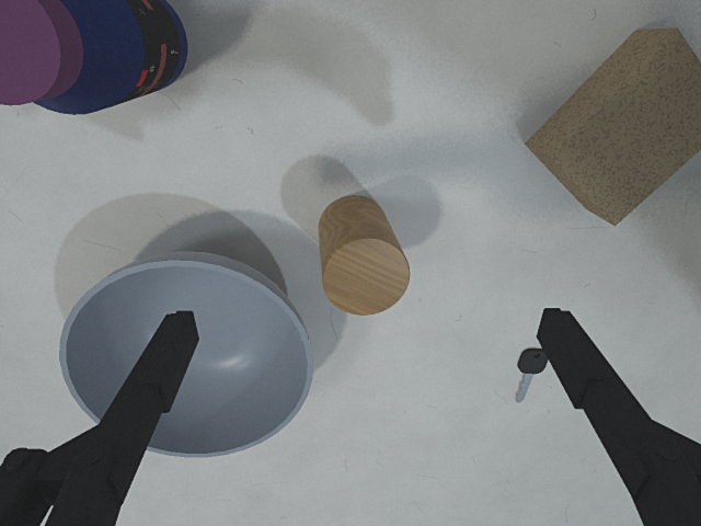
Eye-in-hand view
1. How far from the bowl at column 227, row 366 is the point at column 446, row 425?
16.1 centimetres
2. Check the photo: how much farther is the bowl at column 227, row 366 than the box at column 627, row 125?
6.7 centimetres
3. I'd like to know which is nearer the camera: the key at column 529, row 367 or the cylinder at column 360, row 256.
the cylinder
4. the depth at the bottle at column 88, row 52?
12.6 centimetres
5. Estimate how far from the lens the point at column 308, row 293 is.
27.0 centimetres
